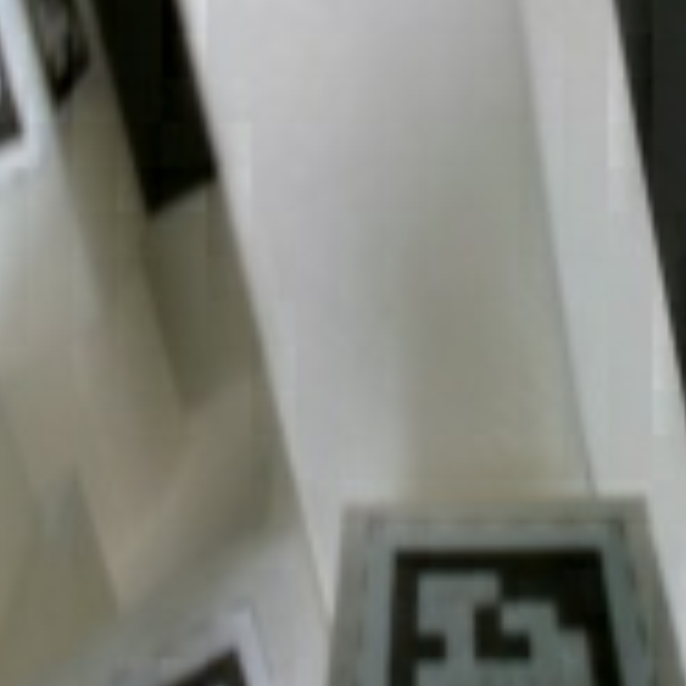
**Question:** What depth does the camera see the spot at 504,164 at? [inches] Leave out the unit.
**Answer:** 3.5

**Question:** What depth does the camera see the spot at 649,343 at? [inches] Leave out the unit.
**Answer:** 6.5

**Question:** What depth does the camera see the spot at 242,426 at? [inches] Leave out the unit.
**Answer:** 7.7

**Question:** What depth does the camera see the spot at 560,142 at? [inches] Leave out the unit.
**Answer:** 6.1

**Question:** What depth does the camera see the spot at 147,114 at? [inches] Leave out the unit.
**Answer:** 7.4

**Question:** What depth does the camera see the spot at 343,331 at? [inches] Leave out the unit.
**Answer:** 3.6

